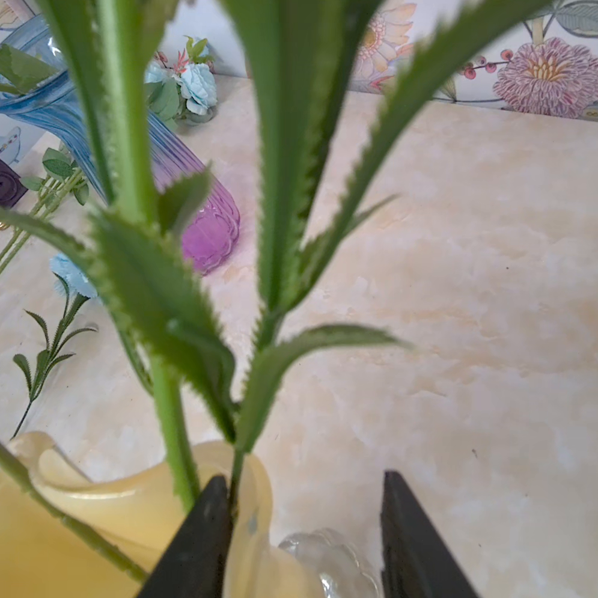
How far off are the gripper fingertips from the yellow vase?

around 9.7 cm

